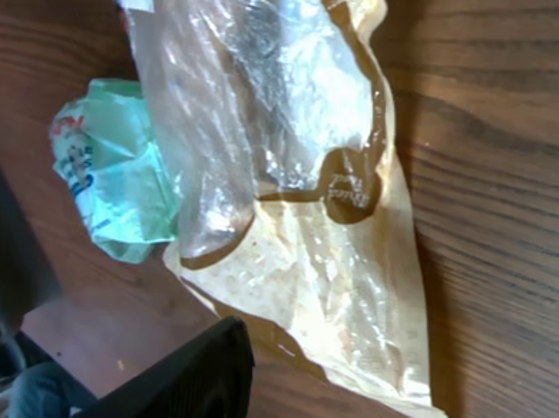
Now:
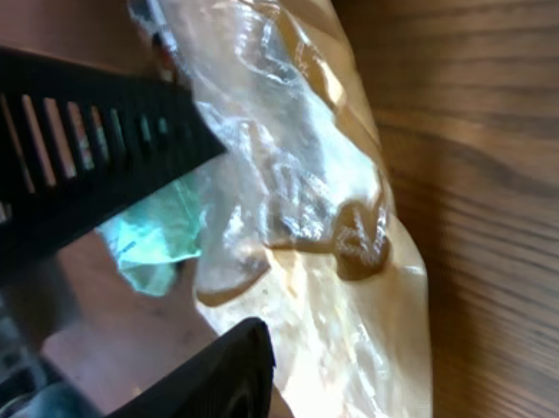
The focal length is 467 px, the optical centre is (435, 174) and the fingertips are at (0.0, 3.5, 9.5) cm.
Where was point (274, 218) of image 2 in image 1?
[260, 171]
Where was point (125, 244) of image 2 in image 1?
[99, 220]
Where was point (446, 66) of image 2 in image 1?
[420, 22]
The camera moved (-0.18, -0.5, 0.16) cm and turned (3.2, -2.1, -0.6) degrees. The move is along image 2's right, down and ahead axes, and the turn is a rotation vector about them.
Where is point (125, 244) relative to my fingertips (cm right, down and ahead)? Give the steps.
Match in image 1: (99, 220)
Lens distortion: small
With the camera's turn undone = (99, 220) rotated by (-3.2, 2.1, 0.6) degrees = (122, 242)
Parallax in x = 122 - 125 = -3 px, too small to triangulate
Estimated depth ≈ 19.8 cm
Right of the camera ≈ -13.3 cm
Down from the camera ≈ 3.0 cm
Offset = (right, down, depth) - fingertips = (-13.3, 3.0, 19.8) - (0.0, 3.5, 9.5) = (-13.3, -0.5, 10.3) cm
Would closing now pinch that exact spot? no
